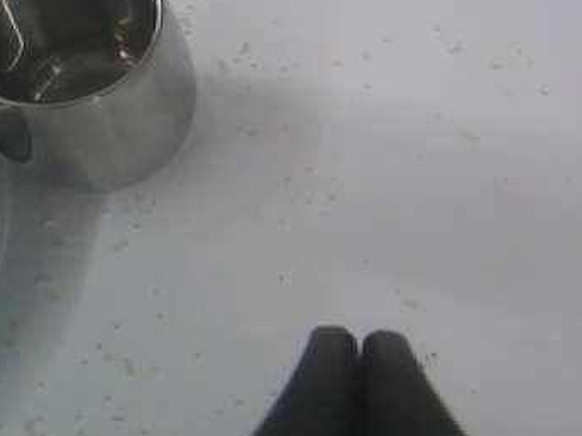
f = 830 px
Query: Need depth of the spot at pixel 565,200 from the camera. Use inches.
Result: 13.1
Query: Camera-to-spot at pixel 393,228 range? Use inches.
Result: 13.0
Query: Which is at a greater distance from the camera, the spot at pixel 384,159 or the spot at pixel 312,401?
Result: spot at pixel 384,159
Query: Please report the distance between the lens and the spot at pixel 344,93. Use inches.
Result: 14.1
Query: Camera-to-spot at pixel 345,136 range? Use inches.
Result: 13.8
